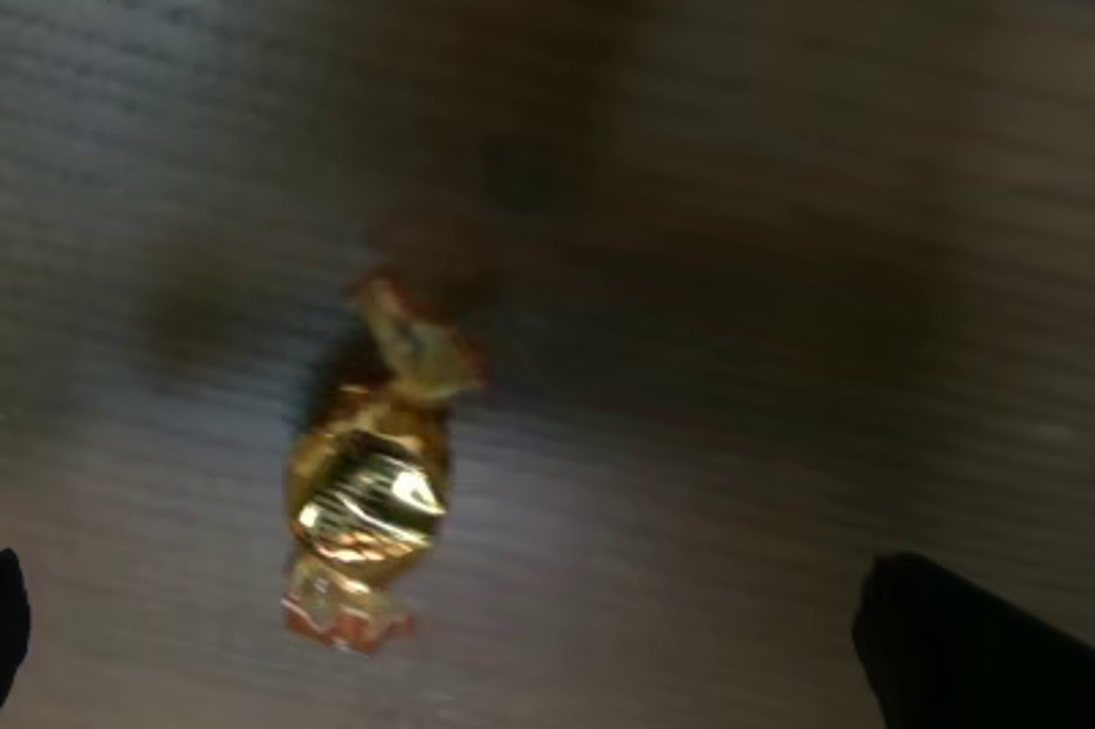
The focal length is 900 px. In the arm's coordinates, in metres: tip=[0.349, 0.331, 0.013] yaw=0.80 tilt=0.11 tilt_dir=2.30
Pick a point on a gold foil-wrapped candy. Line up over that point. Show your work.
Gold foil-wrapped candy: at (367, 473)
Where the gripper would land: (454, 476)
Error right in the picture ~ -0.011 m
Error up in the picture ~ 0.001 m
Picture right, in the arm's axes = (cos(yaw), sin(yaw)) = (cos(0.80), sin(0.80)) = (0.697, 0.717)
Picture up, in the arm's axes = (-sin(yaw), cos(yaw)) = (-0.717, 0.697)
Move = error right * picture right + error up * picture up = -0.011 * (0.697, 0.717) + 0.001 * (-0.717, 0.697) = (-0.008, -0.007) m
Target = tip + move = (0.349, 0.331) + (-0.008, -0.007) = (0.341, 0.324) m
Distance to move = sqrt((-0.008)**2 + (-0.007)**2) = 0.011 m
Lined up to begin with (within 0.02 m)? 0.011 < 0.02, so yes
